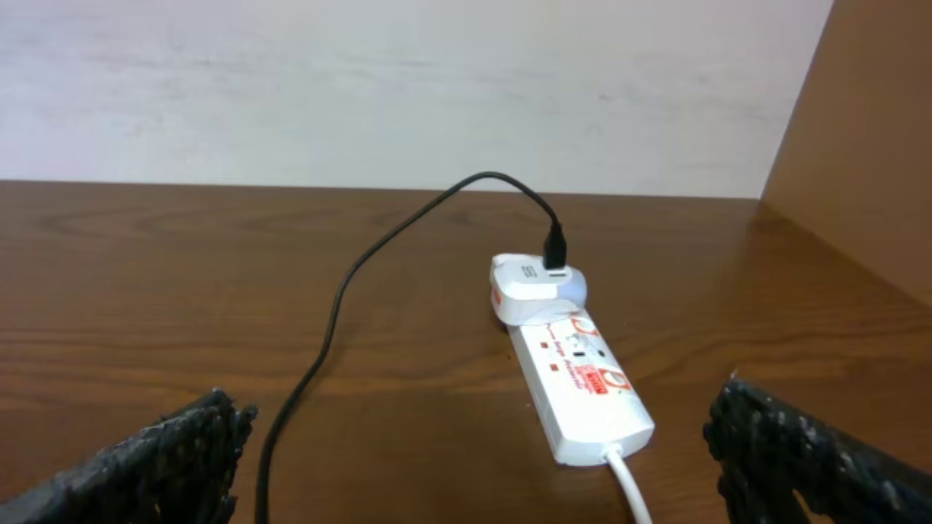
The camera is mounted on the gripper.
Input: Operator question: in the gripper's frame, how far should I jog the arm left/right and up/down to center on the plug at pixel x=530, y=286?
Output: 0.049 m to the right, then 0.089 m down
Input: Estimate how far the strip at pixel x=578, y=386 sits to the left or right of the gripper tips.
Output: 0.075 m to the right
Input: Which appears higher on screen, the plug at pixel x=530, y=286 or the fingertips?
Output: the plug at pixel x=530, y=286
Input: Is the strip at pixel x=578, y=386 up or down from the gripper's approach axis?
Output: down
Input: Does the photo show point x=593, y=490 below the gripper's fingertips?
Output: yes
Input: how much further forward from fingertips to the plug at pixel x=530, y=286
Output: 0.234 m
